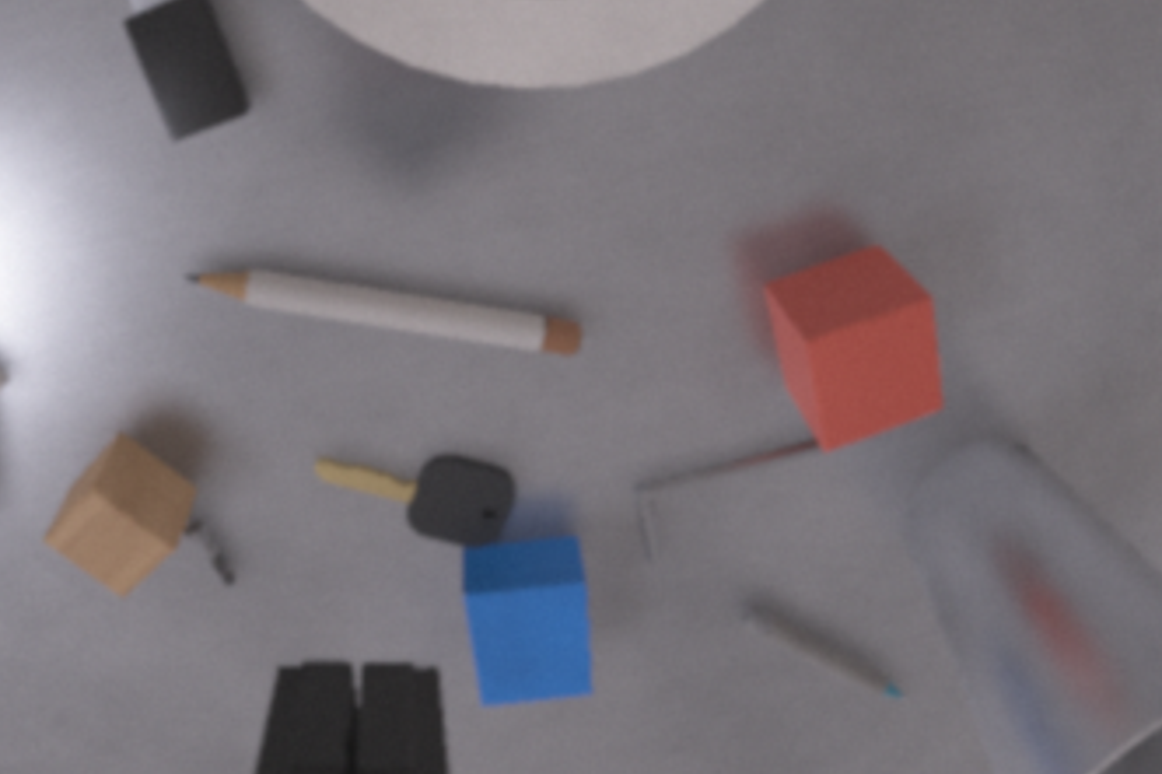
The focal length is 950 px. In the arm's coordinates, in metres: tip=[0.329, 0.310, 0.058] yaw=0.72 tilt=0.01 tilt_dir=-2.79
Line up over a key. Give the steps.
Key: at (439, 495)
Spot straight below the gripper: (393, 320)
Gap right in the image ≈ 0.011 m
Gap up in the image ≈ -0.048 m
Image right, in the arm's axes = (cos(yaw), sin(yaw)) = (cos(0.72), sin(0.72)) = (0.752, 0.659)
Image up, in the arm's axes = (-sin(yaw), cos(yaw)) = (-0.659, 0.752)
Move = gap right × image right + gap up × image up = 0.011 × (0.752, 0.659) + (-0.048) × (-0.659, 0.752) = (0.040, -0.029) m
Target = tip + move = (0.329, 0.310) + (0.040, -0.029) = (0.369, 0.281) m
Length of the move = √(0.040² + (-0.029)²) = 0.049 m
Lined up already (within 0.02 m)? 0.049 ≥ 0.02, so no
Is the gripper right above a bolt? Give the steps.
Bolt: at (208, 551)
Spot straight below the gripper: (393, 320)
Gap right in the image ≈ -0.052 m
Gap up in the image ≈ -0.069 m
Image right, in the arm's axes = (cos(yaw), sin(yaw)) = (cos(0.72), sin(0.72)) = (0.752, 0.659)
Image up, in the arm's axes = (-sin(yaw), cos(yaw)) = (-0.659, 0.752)
Move = gap right × image right + gap up × image up = -0.052 × (0.752, 0.659) + (-0.069) × (-0.659, 0.752) = (0.006, -0.086) m
Target = tip + move = (0.329, 0.310) + (0.006, -0.086) = (0.335, 0.224) m
Length of the move = √(0.006² + (-0.086)²) = 0.086 m
Lined up (within 0.02 m)? 0.086 ≥ 0.02, so no
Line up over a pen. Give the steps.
Pen: at (397, 309)
Spot straight below the gripper: (393, 320)
Gap right in the image ≈ 0.002 m
Gap up in the image ≈ 0.006 m
Image right, in the arm's axes = (cos(yaw), sin(yaw)) = (cos(0.72), sin(0.72)) = (0.752, 0.659)
Image up, in the arm's axes = (-sin(yaw), cos(yaw)) = (-0.659, 0.752)
Move = gap right × image right + gap up × image up = 0.002 × (0.752, 0.659) + 0.006 × (-0.659, 0.752) = (-0.002, 0.006) m
Target = tip + move = (0.329, 0.310) + (-0.002, 0.006) = (0.327, 0.316) m
Length of the move = √((-0.002)² + 0.006²) = 0.006 m
Lined up already (within 0.02 m)? 0.006 < 0.02, so yes
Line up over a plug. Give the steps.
Plug: at (180, 43)
Spot straight below the gripper: (393, 320)
Gap right in the image ≈ -0.042 m
Gap up in the image ≈ 0.067 m
Image right, in the arm's axes = (cos(yaw), sin(yaw)) = (cos(0.72), sin(0.72)) = (0.752, 0.659)
Image up, in the arm's axes = (-sin(yaw), cos(yaw)) = (-0.659, 0.752)
Move = gap right × image right + gap up × image up = -0.042 × (0.752, 0.659) + 0.067 × (-0.659, 0.752) = (-0.076, 0.023) m
Target = tip + move = (0.329, 0.310) + (-0.076, 0.023) = (0.253, 0.333) m
Length of the move = √((-0.076)² + 0.023²) = 0.079 m
Lined up already (within 0.02 m)? 0.079 ≥ 0.02, so no
